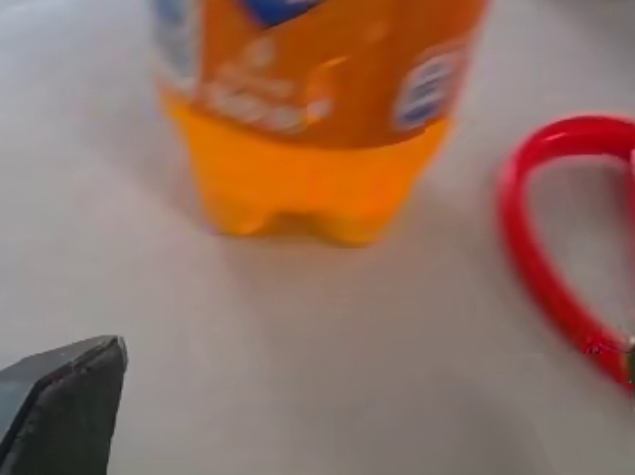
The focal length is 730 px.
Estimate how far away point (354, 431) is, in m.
0.126
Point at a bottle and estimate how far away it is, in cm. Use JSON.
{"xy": [317, 6], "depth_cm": 10.9}
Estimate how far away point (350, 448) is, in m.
0.124
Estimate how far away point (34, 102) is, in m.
0.174
